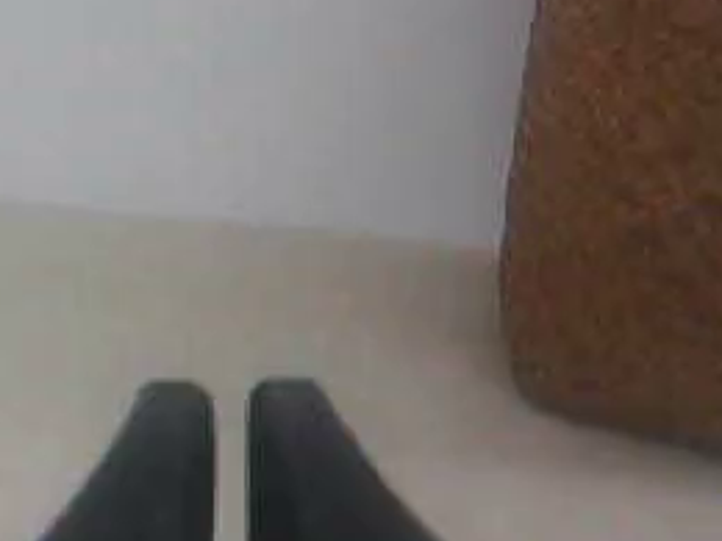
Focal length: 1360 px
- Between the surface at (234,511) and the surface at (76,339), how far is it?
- 19.5 in
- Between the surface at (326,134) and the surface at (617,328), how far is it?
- 7.7 in
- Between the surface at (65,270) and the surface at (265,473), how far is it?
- 21.8 in
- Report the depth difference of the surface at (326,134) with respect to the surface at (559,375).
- 4.1 in
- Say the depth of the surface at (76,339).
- 22.8 in
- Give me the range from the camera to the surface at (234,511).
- 3.7 in
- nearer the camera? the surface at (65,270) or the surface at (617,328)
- the surface at (617,328)
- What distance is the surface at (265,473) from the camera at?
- 3.7 in
